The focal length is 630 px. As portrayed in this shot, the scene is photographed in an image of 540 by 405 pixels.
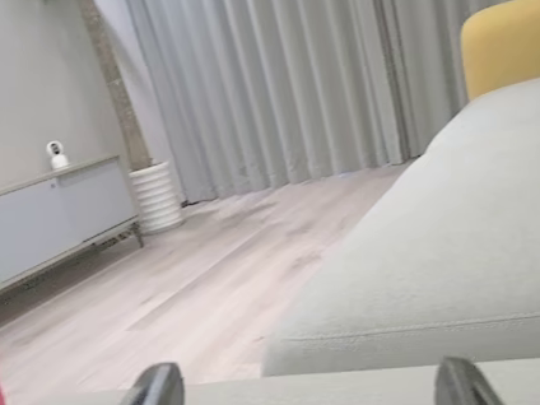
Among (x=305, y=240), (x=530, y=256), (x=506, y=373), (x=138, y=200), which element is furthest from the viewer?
(x=138, y=200)

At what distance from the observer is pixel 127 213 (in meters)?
3.325

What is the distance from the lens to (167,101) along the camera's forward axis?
4345 millimetres

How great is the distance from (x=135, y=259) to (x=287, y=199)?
946 mm

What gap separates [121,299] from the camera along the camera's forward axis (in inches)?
94.73

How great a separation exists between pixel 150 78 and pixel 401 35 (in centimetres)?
164.9

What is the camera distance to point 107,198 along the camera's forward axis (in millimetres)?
3200

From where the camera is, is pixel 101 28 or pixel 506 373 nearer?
pixel 506 373

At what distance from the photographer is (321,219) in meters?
2.824

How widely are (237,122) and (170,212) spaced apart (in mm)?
828

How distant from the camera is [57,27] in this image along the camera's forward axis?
145.47 inches

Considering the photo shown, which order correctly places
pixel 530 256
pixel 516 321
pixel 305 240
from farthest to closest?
pixel 305 240
pixel 530 256
pixel 516 321

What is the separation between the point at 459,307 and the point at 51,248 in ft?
8.080

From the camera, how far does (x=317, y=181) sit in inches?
158.16

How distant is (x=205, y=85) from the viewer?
13.859 feet

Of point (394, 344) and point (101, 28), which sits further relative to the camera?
point (101, 28)

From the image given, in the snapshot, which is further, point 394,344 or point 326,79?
point 326,79

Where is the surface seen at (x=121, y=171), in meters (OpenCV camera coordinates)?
(-0.756, -0.147, 3.343)

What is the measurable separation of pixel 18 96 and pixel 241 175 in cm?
144.9

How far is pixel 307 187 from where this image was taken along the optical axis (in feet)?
12.405

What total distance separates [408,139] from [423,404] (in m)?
3.519

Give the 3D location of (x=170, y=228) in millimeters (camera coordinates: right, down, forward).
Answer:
(-576, 157, 3699)

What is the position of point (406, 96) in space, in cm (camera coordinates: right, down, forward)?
(78.3, -59.4, 374.6)
